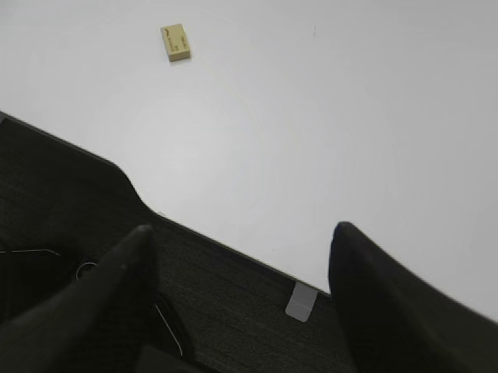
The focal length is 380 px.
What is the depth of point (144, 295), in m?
0.103
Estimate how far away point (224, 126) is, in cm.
34.6
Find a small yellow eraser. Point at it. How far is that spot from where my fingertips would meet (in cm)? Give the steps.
Where the fingertips would meet: pixel (247, 252), depth: about 12.1 cm
Small yellow eraser: pixel (176, 41), depth: about 35.8 cm
Forward = object depth - fingertip depth = 35.8 - 12.1 = 23.7 cm
Right of the fingertips: about -6.8 cm
Down from the fingertips: about -14.7 cm
Straight-line distance = sqrt(forward^2 + right^2 + down^2) = sqrt(23.7^2 + (-6.8)^2 + (-14.7)^2) = 28.7 cm
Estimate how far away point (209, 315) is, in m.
0.957
